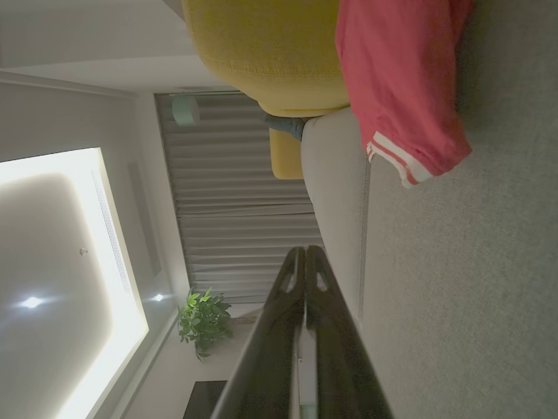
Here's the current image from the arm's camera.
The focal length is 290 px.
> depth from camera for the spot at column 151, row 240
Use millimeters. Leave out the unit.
4137
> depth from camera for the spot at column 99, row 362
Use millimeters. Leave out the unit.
2973
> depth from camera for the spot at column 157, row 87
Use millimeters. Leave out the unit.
3255
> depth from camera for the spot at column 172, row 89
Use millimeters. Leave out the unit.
3446
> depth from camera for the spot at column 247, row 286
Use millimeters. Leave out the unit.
4440
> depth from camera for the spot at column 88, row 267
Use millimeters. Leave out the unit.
2978
